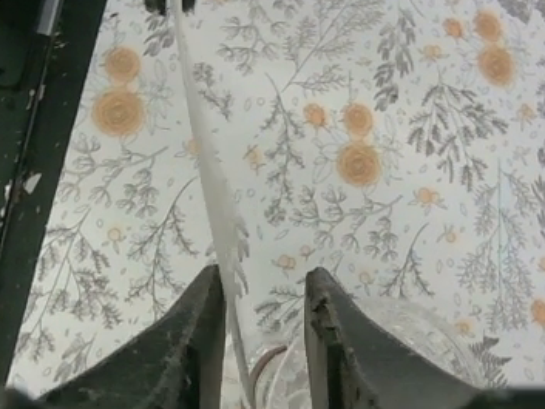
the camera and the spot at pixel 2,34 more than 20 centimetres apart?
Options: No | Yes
Yes

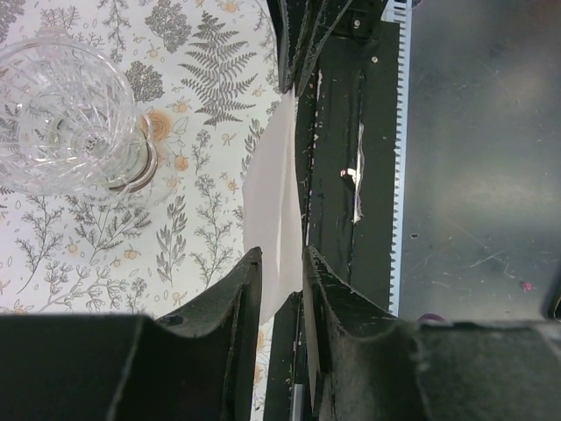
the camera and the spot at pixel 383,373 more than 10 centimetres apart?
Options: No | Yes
No

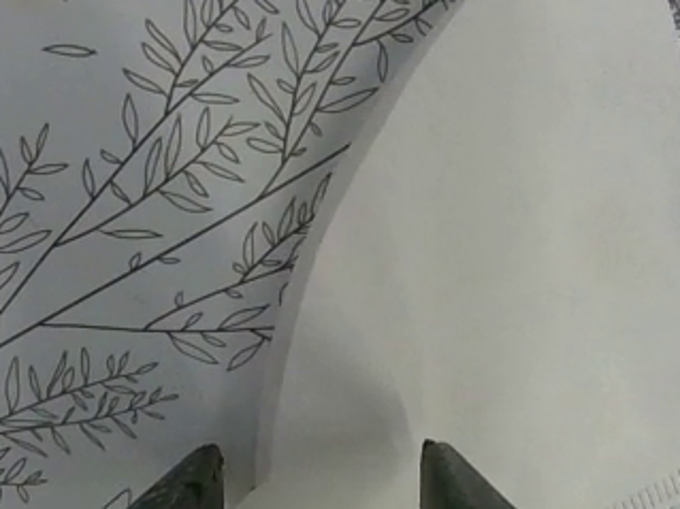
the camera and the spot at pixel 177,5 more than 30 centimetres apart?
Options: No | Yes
No

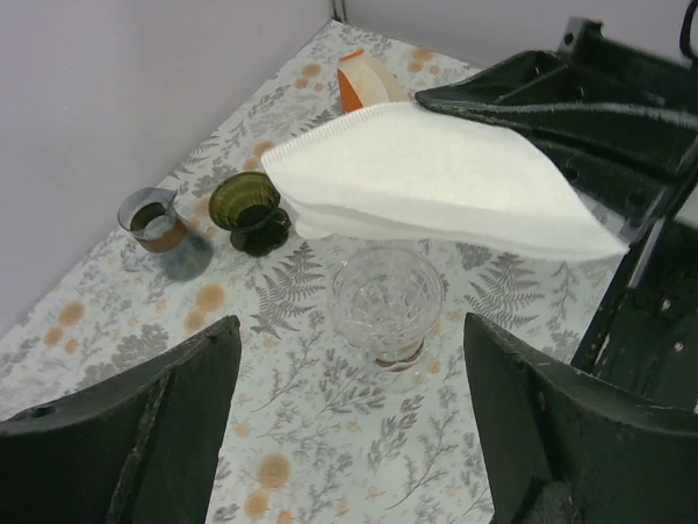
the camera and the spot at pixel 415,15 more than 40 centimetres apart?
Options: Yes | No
Yes

